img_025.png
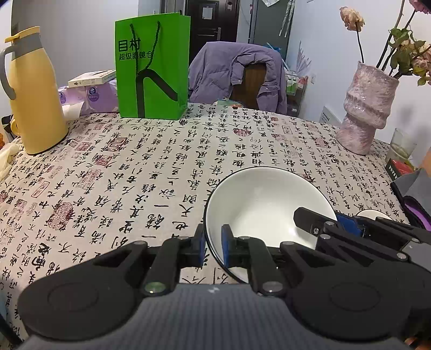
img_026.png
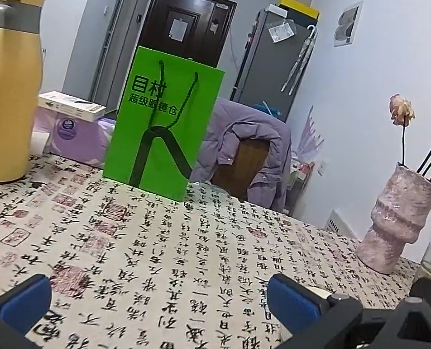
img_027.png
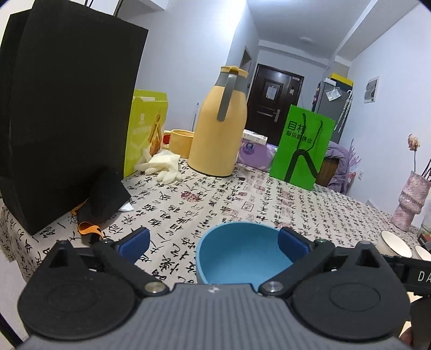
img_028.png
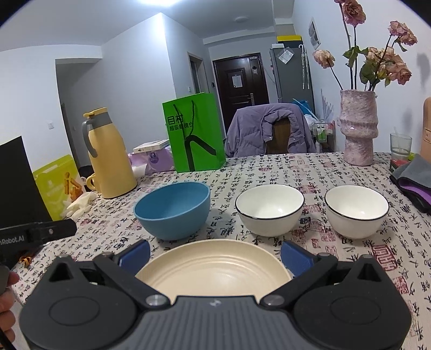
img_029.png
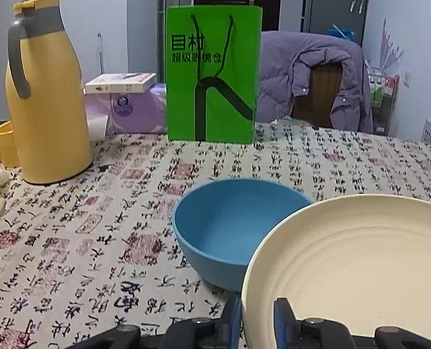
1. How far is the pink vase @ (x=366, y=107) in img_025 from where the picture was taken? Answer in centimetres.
37.5cm.
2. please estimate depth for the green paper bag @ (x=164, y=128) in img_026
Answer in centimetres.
65.5cm.
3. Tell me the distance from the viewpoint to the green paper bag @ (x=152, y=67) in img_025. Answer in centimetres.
41.7cm.
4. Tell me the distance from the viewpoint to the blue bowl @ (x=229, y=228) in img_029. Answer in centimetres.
41.3cm.
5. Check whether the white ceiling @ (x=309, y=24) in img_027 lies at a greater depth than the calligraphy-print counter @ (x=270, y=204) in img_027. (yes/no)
Yes.
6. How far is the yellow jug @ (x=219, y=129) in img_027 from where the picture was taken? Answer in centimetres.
53.8cm.
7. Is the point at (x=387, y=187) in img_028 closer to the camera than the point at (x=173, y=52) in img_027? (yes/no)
Yes.
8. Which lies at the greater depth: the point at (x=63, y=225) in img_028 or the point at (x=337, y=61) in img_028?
The point at (x=337, y=61) in img_028.
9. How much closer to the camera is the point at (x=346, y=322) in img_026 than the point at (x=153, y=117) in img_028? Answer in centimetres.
289.3cm.
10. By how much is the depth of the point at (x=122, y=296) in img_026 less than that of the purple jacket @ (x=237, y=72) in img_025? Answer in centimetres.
64.5cm.
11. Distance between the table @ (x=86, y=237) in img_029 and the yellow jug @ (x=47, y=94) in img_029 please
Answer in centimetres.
24.9cm.
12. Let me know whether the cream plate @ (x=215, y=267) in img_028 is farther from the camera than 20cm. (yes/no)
Yes.
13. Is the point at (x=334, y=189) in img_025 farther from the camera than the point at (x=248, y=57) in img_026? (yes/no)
No.
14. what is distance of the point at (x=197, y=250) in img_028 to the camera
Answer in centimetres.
28.6cm.
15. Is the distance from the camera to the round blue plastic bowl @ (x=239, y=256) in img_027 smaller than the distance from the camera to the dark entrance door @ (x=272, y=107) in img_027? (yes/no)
Yes.
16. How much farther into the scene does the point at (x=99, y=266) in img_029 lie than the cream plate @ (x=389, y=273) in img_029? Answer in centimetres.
19.3cm.
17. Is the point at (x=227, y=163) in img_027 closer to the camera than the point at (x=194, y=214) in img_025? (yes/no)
No.
